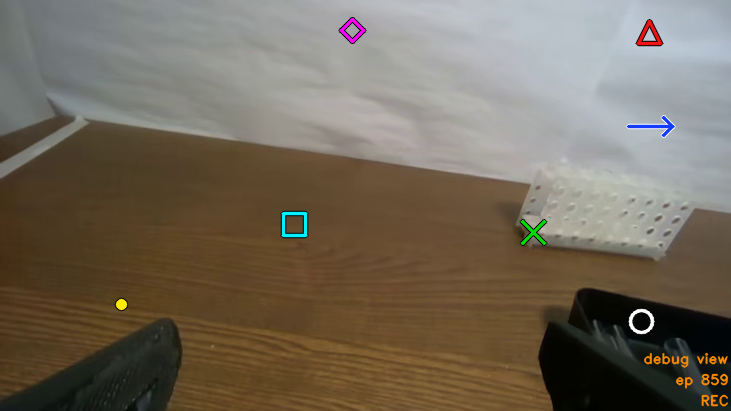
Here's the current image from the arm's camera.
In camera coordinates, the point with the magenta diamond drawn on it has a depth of 526 mm.
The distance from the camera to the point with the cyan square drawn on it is 437 mm.
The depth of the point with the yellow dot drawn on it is 309 mm.
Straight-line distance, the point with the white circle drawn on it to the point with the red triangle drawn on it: 406 mm.
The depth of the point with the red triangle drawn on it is 501 mm.
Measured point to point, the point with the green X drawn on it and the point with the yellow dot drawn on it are 443 mm apart.
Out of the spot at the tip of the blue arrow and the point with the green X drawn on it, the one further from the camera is the spot at the tip of the blue arrow.
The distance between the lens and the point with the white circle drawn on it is 334 mm.
